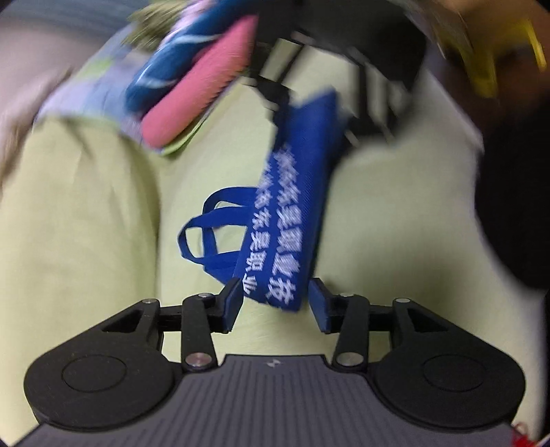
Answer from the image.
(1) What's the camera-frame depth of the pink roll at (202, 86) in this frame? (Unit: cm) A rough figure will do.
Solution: 46 centimetres
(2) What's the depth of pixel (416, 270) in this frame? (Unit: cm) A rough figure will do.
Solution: 14 centimetres
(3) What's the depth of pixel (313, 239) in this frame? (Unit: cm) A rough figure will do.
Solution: 19 centimetres
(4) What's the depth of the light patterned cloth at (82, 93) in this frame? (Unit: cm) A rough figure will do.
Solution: 47 centimetres
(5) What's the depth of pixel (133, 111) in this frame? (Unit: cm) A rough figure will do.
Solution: 53 centimetres
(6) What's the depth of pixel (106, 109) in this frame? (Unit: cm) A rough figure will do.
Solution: 50 centimetres
